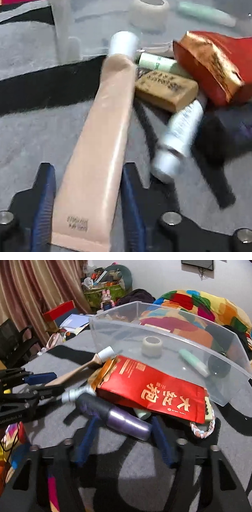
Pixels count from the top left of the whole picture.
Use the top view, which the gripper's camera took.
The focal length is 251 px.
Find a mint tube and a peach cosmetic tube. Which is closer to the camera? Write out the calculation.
Mint tube: pixel (204, 14), depth: about 18.7 cm
Peach cosmetic tube: pixel (98, 158), depth: about 12.1 cm
Compare the depths: 12.1 < 18.7
Closer to the camera: peach cosmetic tube
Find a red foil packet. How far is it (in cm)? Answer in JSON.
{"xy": [230, 65], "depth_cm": 13.7}
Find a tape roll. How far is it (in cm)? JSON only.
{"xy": [149, 6], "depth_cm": 17.3}
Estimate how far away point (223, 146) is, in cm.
12.7
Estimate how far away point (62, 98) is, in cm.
16.6
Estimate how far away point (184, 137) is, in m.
0.13
